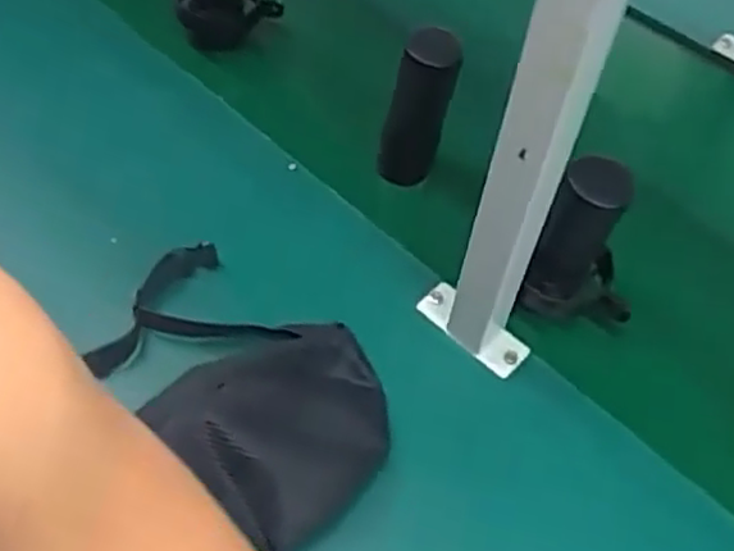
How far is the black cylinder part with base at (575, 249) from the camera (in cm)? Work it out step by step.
Endpoints: (575, 158), (575, 316)
Physical span ≈ 13.3 cm
Span in the image = 316 - 158 = 158 px
Focal length ≈ 830 px
Depth = focal length · physical span / span in the image = 830 · 13.3 / 158 = 69.9 cm
